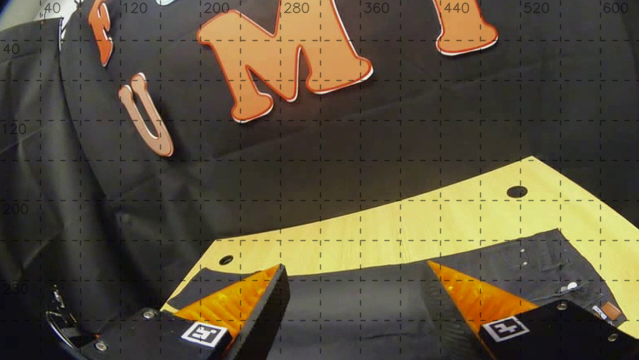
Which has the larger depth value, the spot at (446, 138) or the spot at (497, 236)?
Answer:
The spot at (446, 138)
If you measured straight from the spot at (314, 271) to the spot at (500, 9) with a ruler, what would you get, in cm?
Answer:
84.9 centimetres
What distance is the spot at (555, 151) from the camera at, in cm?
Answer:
56.7 centimetres
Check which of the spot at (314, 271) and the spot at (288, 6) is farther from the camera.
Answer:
The spot at (314, 271)
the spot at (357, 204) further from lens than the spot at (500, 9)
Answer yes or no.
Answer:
Yes
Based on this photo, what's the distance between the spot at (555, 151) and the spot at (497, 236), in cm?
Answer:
45.4 centimetres
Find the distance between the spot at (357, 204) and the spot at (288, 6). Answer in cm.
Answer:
60.2 centimetres
